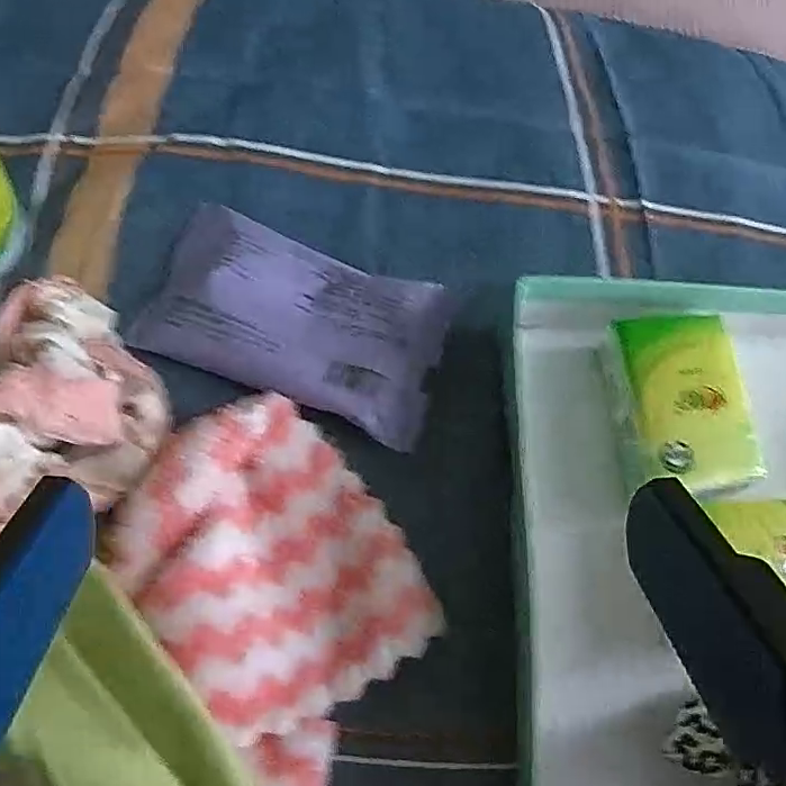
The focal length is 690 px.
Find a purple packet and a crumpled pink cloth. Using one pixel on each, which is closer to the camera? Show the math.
Purple packet: at (292, 332), depth ≈ 22.6 cm
Crumpled pink cloth: at (45, 422), depth ≈ 17.5 cm
Depths: 17.5 < 22.6
Closer to the camera: crumpled pink cloth
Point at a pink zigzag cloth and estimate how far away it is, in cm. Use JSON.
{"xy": [270, 568], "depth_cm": 18.8}
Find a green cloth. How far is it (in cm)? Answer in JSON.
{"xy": [135, 759], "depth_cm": 12.0}
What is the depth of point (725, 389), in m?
0.208
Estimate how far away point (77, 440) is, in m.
0.183
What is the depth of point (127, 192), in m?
0.262
